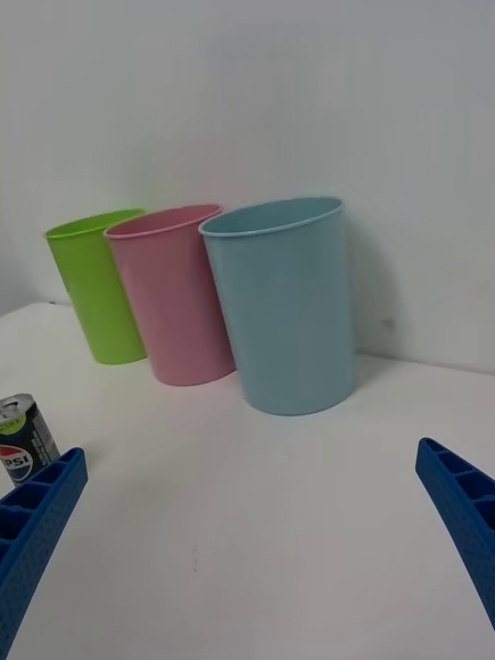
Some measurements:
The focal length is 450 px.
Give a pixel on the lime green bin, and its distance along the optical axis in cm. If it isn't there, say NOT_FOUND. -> (97,282), 68 cm
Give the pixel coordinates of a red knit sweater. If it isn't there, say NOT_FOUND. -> NOT_FOUND
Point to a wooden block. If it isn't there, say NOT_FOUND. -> NOT_FOUND
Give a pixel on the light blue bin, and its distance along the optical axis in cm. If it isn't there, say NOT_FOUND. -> (285,304), 46 cm
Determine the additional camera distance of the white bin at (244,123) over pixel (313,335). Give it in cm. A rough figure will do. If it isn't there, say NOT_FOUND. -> NOT_FOUND
